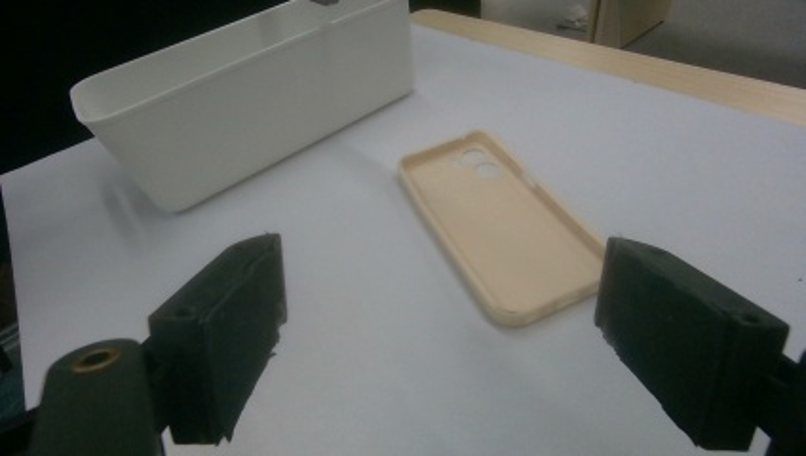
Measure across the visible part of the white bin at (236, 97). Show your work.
Real size ≈ 25.5 cm
Edges: (112, 152), (408, 40)
Size in pixels = √((408 − 112)² + (152 − 40)²) = 316 px
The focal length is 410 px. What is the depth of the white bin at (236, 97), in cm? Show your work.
Depth = focal length × real size ÷ size in pixels = 410 × 25.5 ÷ 316 = 33.1 cm
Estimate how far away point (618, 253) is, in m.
0.087
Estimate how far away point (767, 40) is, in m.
1.687
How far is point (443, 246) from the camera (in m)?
0.268
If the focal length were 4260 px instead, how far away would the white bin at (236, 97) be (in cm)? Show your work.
Depth = focal length × real size ÷ size in pixels = 4260 × 25.5 ÷ 316 = 343.8 cm
